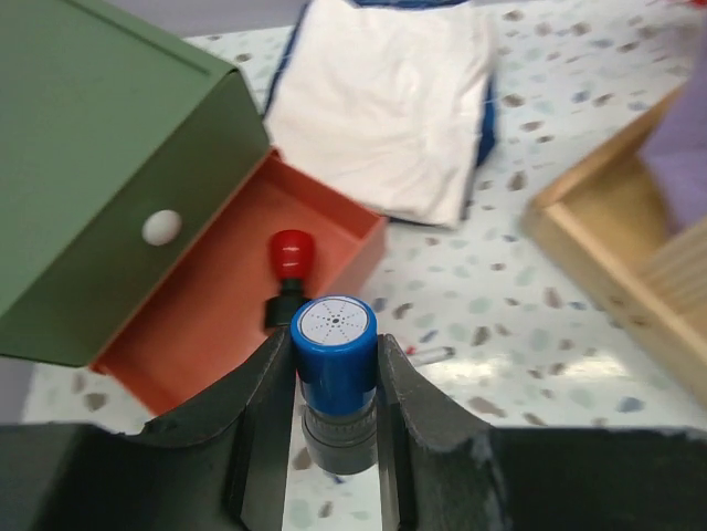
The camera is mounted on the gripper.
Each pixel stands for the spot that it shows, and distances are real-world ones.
- Tell me how far it is between point 502,92 and point 663,76. A rough figure will do.
- 0.17 m.
- Less than 0.19 m from the camera: is that where point 502,92 is?
- No.
- Measured from the camera, is point 219,218 farther than point 23,297?
- Yes.
- Judging from the image, how far is point 441,221 from point 368,126? A rough figure will do.
- 0.12 m.
- Point 663,76 is how far from the camera? A rough figure will do.
- 0.46 m.
- Need the closer of point 441,221 and point 248,306 to the camera.
- Point 248,306.
- What's the camera depth reading for point 368,126? A rough figure will do.
- 0.43 m.
